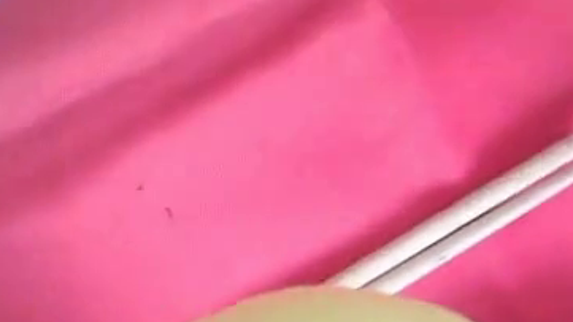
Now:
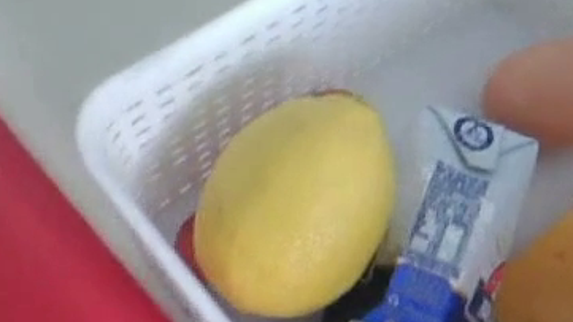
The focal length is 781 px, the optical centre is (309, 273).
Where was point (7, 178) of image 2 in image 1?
out of view
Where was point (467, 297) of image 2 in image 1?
out of view
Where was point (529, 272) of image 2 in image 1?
out of view
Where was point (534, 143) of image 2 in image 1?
out of view
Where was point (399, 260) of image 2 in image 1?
out of view
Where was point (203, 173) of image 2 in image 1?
out of view
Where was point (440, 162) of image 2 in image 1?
out of view
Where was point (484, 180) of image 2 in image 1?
out of view
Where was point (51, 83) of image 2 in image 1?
out of view
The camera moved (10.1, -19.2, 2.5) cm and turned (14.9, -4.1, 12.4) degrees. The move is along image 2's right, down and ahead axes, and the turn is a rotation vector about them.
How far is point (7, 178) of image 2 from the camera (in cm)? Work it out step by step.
In image 1: out of view, so can't triangulate
Depth by eye ≈ 27.4 cm
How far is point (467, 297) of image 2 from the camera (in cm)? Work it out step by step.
In image 1: out of view, so can't triangulate
Depth by eye ≈ 24.5 cm
